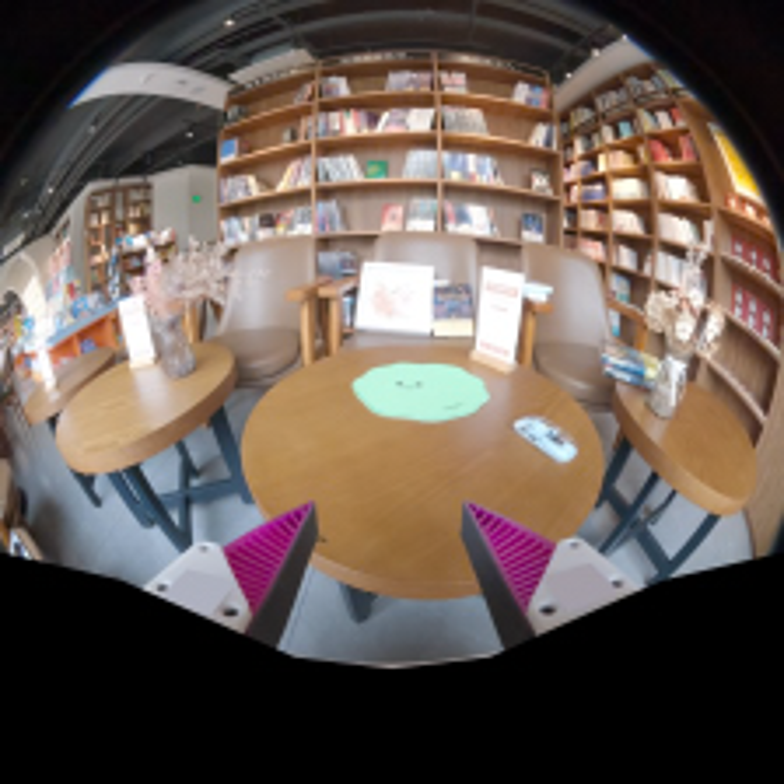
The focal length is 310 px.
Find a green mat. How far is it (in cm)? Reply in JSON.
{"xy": [421, 393], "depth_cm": 55.5}
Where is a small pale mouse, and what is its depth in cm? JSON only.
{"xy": [547, 439], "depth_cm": 41.3}
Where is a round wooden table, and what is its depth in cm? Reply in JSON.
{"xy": [334, 456], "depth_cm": 40.5}
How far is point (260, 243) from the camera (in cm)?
122.5
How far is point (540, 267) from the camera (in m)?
1.13
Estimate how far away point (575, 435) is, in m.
0.44
